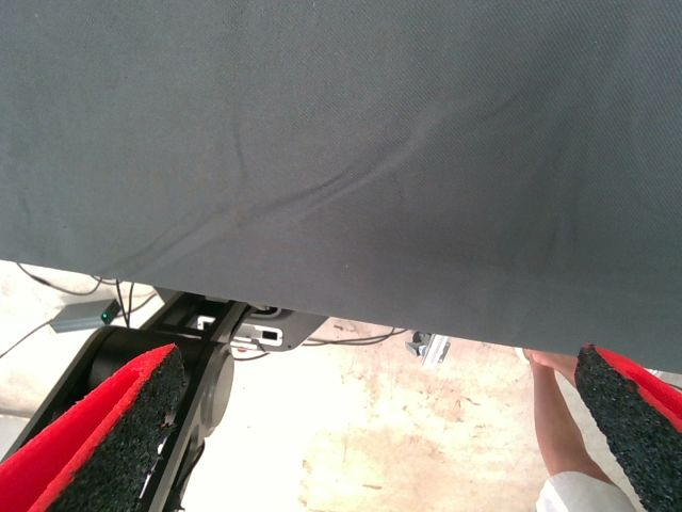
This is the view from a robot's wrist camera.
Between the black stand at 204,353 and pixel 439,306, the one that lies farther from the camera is the black stand at 204,353.
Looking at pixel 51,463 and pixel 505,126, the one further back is pixel 505,126.
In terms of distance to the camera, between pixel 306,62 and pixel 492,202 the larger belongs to pixel 492,202.
